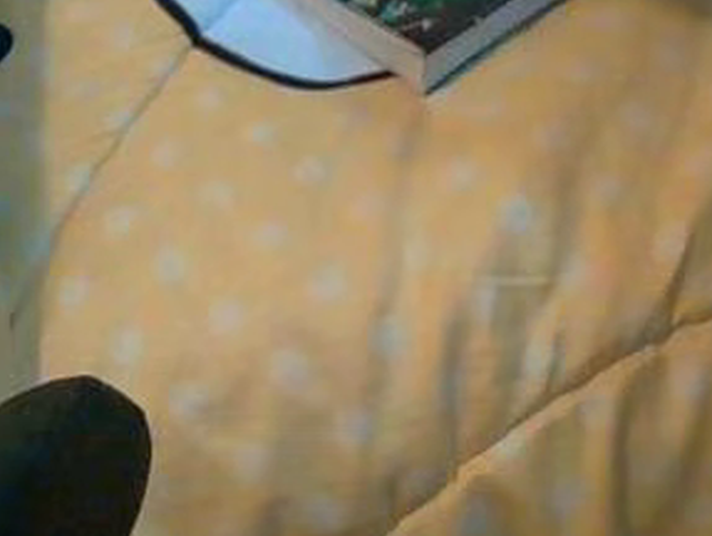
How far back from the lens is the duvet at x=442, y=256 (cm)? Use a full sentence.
Looking through the camera, the duvet at x=442, y=256 is about 29.4 cm away.
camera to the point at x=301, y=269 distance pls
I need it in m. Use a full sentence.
The distance from the camera to the point at x=301, y=269 is 0.297 m.
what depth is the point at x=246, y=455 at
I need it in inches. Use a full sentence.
From where the picture was taken, the point at x=246, y=455 is about 11.1 in away.
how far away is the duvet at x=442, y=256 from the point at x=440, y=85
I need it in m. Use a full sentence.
A string stretched from the point at x=440, y=85 to the duvet at x=442, y=256 would measure 0.069 m.
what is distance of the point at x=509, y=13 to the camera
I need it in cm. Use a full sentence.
The point at x=509, y=13 lies at roughly 34.4 cm from the camera.
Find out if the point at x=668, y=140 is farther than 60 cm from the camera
No.
